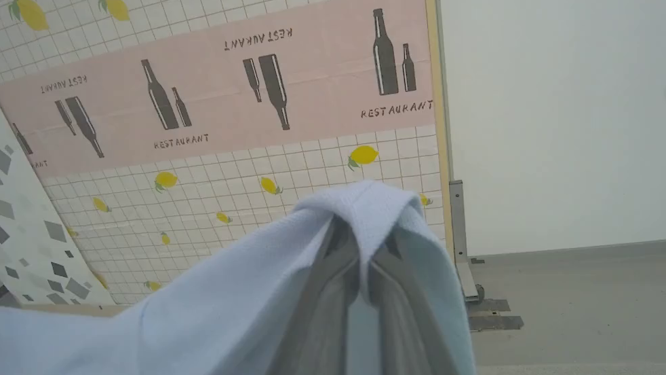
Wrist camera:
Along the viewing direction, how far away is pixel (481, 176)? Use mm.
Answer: It's about 938 mm away.
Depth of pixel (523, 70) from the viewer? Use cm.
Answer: Depth: 79 cm.
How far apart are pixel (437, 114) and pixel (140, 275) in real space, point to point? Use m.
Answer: Around 1.06 m.
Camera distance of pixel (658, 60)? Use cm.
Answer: I'd estimate 72 cm.
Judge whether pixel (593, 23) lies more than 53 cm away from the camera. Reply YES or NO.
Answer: YES.
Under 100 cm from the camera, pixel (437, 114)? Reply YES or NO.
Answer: YES.
